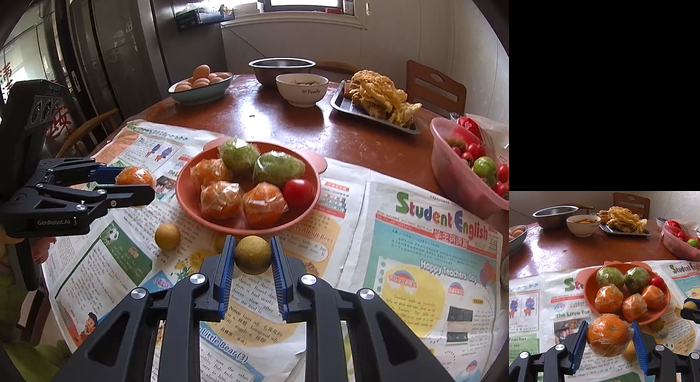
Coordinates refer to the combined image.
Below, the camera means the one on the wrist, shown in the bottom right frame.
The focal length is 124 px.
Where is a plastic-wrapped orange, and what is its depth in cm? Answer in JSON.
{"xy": [608, 334], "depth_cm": 9.6}
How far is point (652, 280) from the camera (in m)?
0.218
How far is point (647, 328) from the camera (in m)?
0.190
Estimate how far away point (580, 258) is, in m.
0.288
